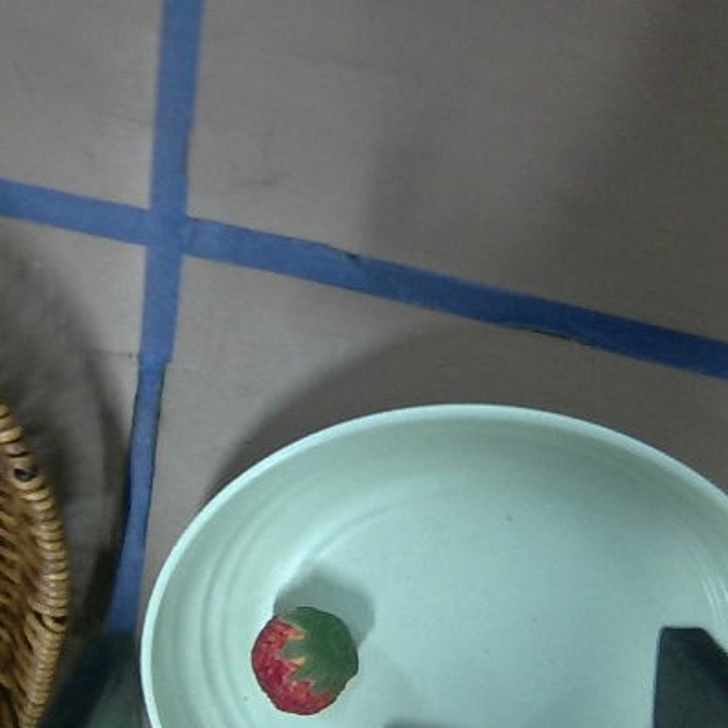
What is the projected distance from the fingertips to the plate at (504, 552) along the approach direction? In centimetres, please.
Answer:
8.9 cm.
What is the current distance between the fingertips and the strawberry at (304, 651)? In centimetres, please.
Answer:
9.5 cm.
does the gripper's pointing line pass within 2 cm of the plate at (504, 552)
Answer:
No.
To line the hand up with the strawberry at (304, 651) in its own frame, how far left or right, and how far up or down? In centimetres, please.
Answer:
2.1 cm to the left; 4.1 cm down.
